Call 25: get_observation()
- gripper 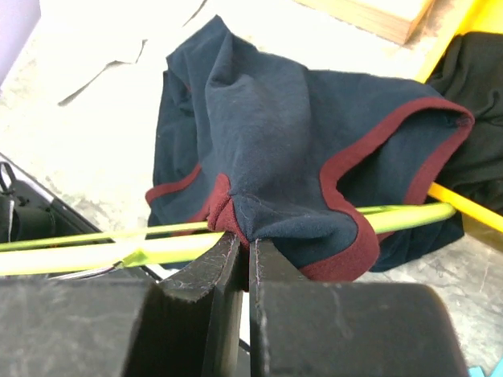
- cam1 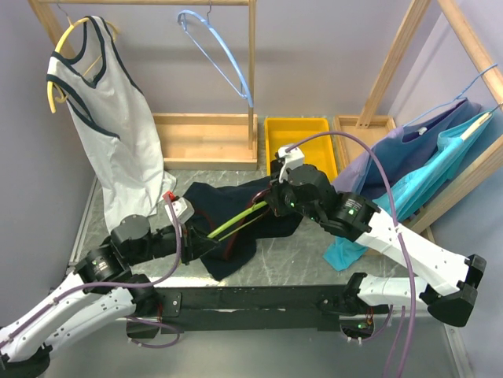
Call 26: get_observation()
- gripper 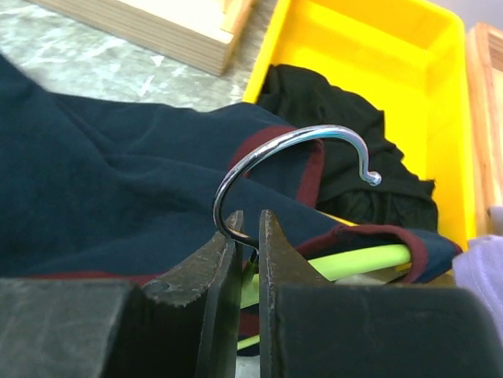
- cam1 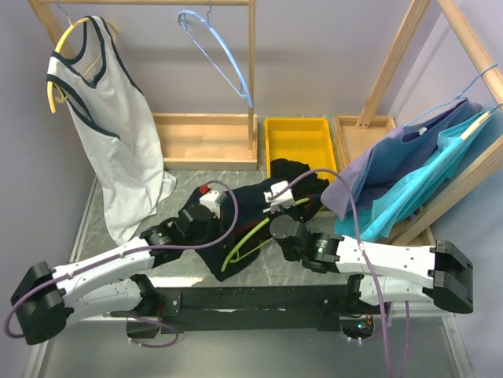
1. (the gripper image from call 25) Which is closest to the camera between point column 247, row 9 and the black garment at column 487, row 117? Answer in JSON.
{"value": "black garment at column 487, row 117"}
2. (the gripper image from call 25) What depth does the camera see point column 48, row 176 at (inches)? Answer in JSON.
{"value_in": 20.2}
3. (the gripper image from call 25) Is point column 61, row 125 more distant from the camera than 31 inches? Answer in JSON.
{"value": false}
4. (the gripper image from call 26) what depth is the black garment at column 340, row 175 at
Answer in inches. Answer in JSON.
{"value_in": 13.3}
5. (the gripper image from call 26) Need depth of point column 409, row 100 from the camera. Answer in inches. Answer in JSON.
{"value_in": 18.3}
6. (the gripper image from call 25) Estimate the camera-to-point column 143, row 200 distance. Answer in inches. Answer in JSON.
{"value_in": 18.0}
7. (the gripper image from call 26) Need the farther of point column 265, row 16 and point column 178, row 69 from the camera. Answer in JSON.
{"value": "point column 265, row 16"}
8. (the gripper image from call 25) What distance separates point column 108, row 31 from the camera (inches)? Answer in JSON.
{"value_in": 18.9}
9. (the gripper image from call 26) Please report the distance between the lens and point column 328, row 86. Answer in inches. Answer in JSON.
{"value_in": 15.2}
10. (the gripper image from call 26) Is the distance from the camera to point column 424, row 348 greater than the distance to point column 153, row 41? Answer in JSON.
{"value": false}
